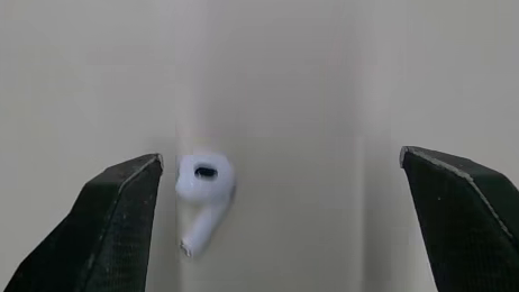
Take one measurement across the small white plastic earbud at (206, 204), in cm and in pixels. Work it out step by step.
Actual span ≈ 2.7 cm
Edge pixels: (206, 154), (206, 245)
Apparent span = 245 − 154 = 91 px
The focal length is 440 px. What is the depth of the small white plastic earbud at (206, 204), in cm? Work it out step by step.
Distance = focal length × actual span ÷ apparent span = 440 × 2.7 ÷ 91 = 13.1 cm
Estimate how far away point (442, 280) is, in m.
0.084
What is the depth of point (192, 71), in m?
0.127
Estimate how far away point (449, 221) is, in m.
0.081
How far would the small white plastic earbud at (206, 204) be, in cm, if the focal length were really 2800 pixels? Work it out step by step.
Distance = focal length × actual span ÷ apparent span = 2800 × 2.7 ÷ 91 = 83.1 cm
